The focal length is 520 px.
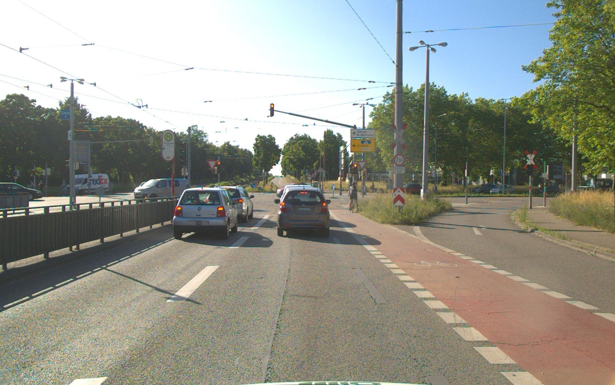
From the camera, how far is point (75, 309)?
6446mm

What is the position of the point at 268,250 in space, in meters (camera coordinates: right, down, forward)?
(-1.07, 1.42, 12.58)

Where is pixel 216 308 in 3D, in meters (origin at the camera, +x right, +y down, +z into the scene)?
(-1.22, 1.43, 6.53)

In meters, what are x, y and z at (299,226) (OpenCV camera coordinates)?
(-0.42, 1.10, 16.04)

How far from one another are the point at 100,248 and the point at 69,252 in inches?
33.8

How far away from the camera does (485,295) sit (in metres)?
7.65

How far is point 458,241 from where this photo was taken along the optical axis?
51.1 feet

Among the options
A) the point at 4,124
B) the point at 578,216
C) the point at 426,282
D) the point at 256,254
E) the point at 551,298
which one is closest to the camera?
the point at 551,298

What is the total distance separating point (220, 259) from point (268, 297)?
394cm

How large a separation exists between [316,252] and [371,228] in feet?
25.8

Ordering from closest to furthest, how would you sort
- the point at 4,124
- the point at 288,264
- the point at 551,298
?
the point at 551,298
the point at 288,264
the point at 4,124

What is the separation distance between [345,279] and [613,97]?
2998cm

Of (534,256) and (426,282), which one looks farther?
(534,256)

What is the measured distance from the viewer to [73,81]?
60178 millimetres

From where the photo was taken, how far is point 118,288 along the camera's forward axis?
25.5 feet

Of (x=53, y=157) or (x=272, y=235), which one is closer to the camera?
(x=272, y=235)

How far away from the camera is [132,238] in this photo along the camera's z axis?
46.2ft

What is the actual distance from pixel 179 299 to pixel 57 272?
3243 mm

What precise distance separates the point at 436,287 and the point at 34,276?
6.62 m

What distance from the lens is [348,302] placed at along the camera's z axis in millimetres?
7003

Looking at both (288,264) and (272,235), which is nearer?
(288,264)

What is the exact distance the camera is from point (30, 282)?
26.6ft

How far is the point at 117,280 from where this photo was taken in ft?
27.4
